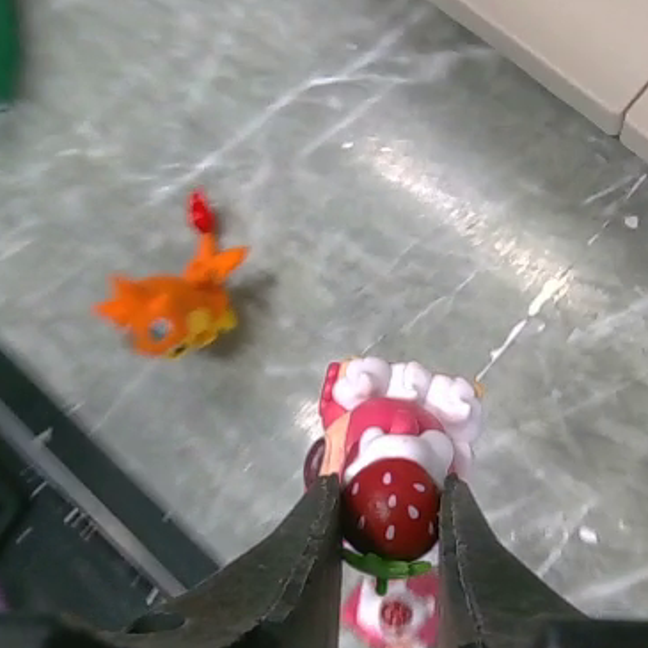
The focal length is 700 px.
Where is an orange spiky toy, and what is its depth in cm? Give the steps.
Pixel: (173, 315)
Edge pixels: (133, 344), (222, 250)
Apparent size = √((222 − 133)² + (344 − 250)²) = 129 px
Physical size ≈ 6.1 cm
Distance from the camera = focal length × physical size ÷ apparent size = 700 × 6.1 ÷ 129 = 33.1 cm
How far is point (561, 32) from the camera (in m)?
0.297
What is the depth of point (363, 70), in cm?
34.5
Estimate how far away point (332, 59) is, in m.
0.349
